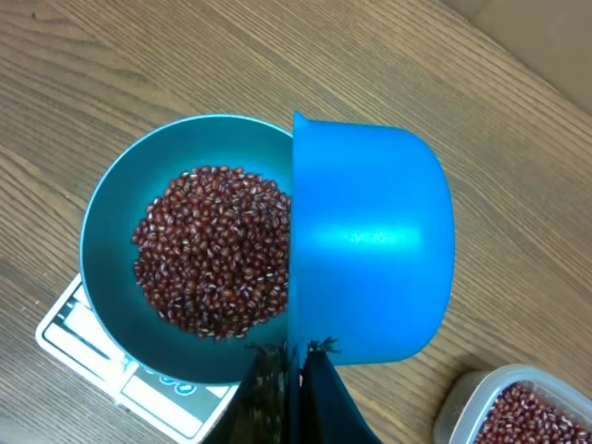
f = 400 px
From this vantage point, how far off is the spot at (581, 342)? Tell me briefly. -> The camera is 38.3 cm from the spot at (581, 342).
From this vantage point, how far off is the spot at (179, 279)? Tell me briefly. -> The camera is 28.1 cm from the spot at (179, 279).
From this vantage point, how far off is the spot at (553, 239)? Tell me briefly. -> The camera is 39.2 cm from the spot at (553, 239).
